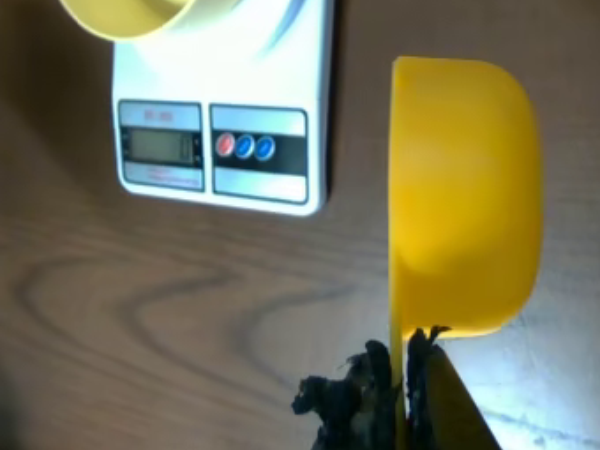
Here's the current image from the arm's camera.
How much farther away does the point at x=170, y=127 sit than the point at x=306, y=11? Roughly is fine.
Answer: 6 cm.
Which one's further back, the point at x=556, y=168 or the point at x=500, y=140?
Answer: The point at x=556, y=168.
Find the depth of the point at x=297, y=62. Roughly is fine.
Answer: 32 cm.
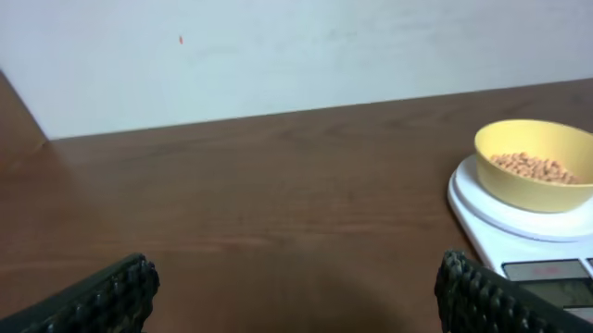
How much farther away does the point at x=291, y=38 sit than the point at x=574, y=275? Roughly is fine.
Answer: 29 cm.
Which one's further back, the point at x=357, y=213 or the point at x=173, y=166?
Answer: The point at x=173, y=166.
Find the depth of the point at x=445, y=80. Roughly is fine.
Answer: 60 cm.
